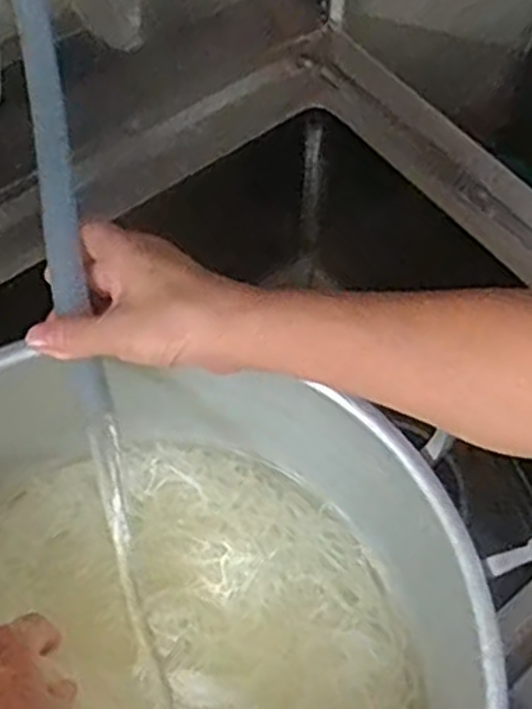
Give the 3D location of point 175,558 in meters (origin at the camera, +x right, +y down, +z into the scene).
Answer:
(-0.056, 0.125, 0.523)

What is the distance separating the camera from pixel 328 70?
856 millimetres

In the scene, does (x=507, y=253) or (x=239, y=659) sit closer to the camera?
(x=239, y=659)

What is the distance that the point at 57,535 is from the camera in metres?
0.533

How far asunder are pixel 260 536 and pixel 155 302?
19.9cm

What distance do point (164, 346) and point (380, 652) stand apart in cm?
23.2

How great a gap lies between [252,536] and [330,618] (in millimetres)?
70

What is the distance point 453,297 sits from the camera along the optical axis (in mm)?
359

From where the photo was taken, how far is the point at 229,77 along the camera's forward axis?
851 mm

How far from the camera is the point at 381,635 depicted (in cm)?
50.7

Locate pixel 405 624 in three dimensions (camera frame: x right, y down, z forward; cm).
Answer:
(8.4, 16.2, 51.0)

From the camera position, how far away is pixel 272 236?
1.019m

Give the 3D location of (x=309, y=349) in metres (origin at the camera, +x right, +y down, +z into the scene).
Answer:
(0.020, -0.002, 0.384)

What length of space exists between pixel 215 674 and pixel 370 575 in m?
0.110

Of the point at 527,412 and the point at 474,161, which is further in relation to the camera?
the point at 474,161

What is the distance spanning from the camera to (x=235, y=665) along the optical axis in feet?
1.621

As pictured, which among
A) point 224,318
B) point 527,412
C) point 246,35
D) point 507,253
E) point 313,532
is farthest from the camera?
point 246,35

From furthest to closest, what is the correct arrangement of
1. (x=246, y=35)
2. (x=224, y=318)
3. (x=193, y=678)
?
1. (x=246, y=35)
2. (x=193, y=678)
3. (x=224, y=318)

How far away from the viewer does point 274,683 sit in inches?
19.20

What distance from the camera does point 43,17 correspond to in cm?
46.9

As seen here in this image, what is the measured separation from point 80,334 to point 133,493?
6.30 inches

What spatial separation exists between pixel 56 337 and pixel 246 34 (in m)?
0.526
